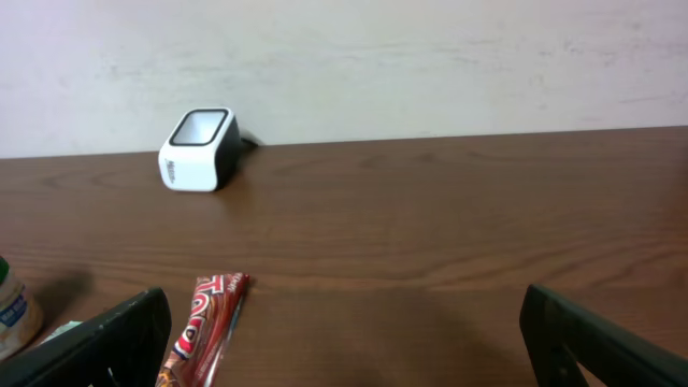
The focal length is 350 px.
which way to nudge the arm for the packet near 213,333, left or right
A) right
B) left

B

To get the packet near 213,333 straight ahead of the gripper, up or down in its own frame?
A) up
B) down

B

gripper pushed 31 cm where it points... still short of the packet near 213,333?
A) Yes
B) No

B

